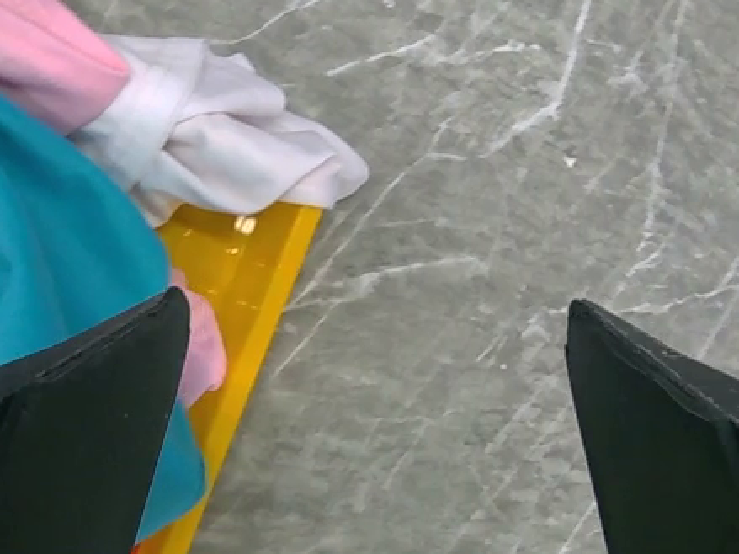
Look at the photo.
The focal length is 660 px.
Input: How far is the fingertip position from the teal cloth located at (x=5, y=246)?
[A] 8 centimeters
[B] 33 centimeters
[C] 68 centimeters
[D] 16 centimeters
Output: [D]
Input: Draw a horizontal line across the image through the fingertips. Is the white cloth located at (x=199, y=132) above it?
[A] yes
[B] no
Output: [A]
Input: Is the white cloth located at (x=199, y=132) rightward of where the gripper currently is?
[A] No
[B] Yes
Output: [A]
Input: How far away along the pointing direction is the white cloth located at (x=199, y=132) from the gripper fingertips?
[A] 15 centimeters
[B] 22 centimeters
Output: [A]
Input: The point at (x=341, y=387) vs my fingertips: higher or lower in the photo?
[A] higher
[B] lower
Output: [B]
